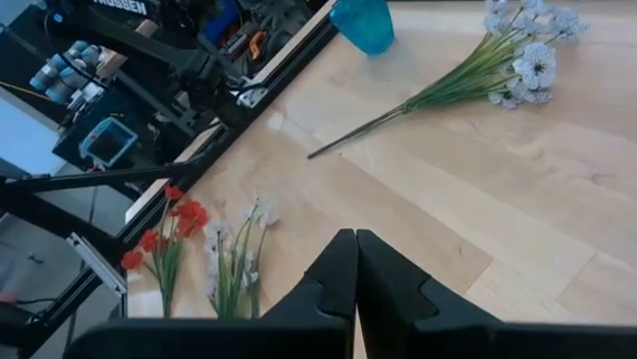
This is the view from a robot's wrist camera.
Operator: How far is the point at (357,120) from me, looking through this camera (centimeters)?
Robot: 52.3 cm or so.
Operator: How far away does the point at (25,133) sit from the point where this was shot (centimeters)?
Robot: Looks like 419.7 cm.
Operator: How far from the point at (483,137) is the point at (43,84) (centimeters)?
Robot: It's about 276.7 cm.
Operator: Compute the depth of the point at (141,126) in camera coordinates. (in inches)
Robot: The camera is 104.9 in from the point at (141,126).
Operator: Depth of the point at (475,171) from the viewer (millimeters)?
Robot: The point at (475,171) sits about 351 mm away.
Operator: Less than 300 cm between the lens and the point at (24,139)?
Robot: no
